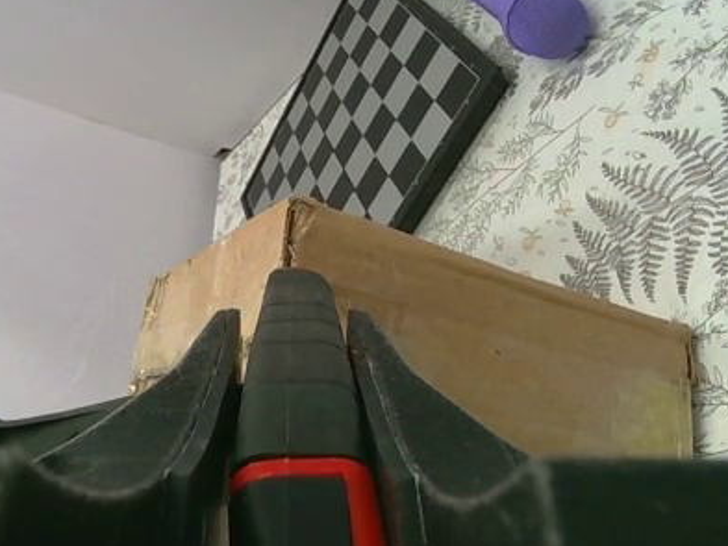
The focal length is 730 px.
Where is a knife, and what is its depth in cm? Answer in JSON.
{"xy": [302, 397], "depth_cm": 9.9}
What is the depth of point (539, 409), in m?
0.282
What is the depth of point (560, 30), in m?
0.444
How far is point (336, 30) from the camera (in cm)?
76.5
